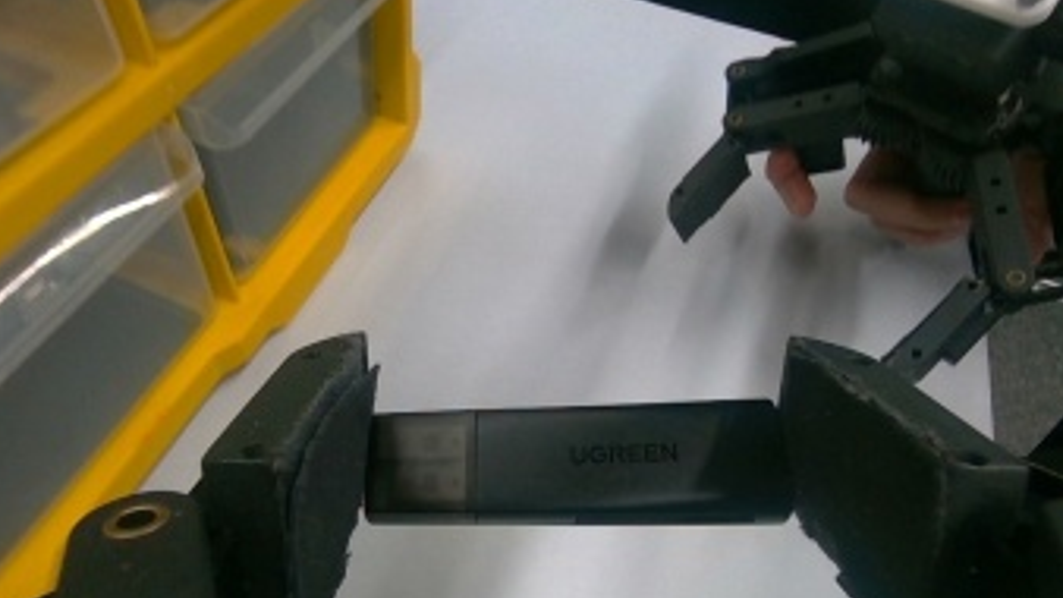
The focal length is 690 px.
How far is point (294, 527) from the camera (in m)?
0.068
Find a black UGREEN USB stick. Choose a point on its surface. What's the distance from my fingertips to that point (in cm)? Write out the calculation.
Where the fingertips would meet: at (574, 385), depth ≈ 11.4 cm
Black UGREEN USB stick: at (674, 461), depth ≈ 8.6 cm
Forward = object depth - fingertip depth = 8.6 - 11.4 = -2.8 cm
Right of the fingertips ≈ 1.0 cm
Down from the fingertips ≈ 0.8 cm
Distance = sqrt(forward^2 + right^2 + down^2) = sqrt((-2.8)^2 + 1.0^2 + 0.8^2) = 3.1 cm
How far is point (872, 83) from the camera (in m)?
0.239
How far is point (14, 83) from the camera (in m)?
0.144
